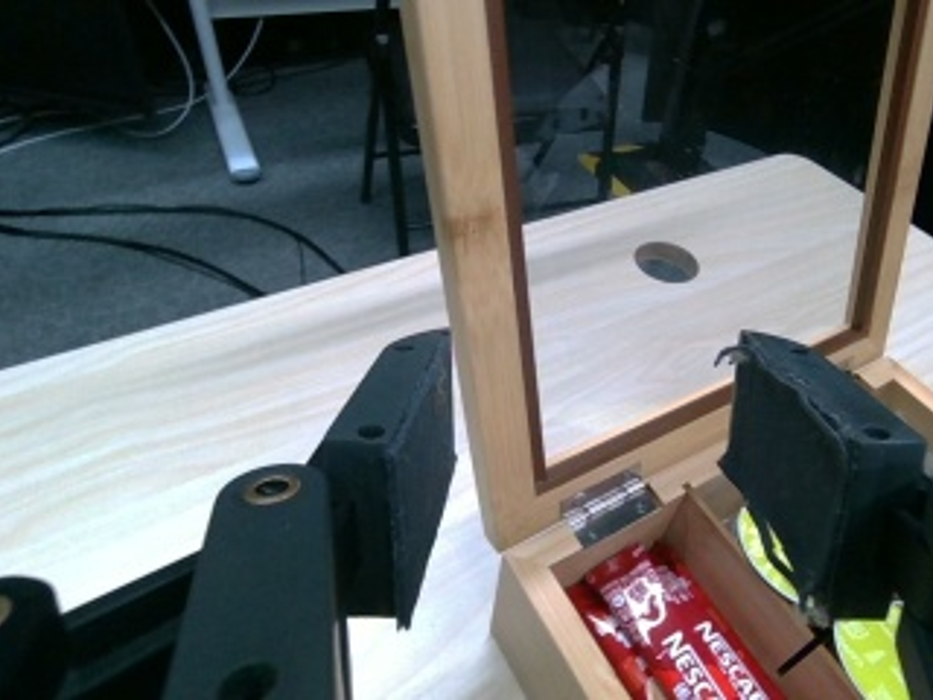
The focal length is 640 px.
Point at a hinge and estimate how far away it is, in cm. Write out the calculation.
Position in the image: (616, 503)
Edge pixels: (598, 486), (620, 530)
Size in the image = √((620 - 598)² + (530 - 486)²) = 49 px
Physical size ≈ 1.9 cm
Depth = focal length · physical size / size in the image = 640 · 1.9 / 49 = 24.8 cm
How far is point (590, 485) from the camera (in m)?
0.24
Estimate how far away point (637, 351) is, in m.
0.24
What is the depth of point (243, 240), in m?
1.40
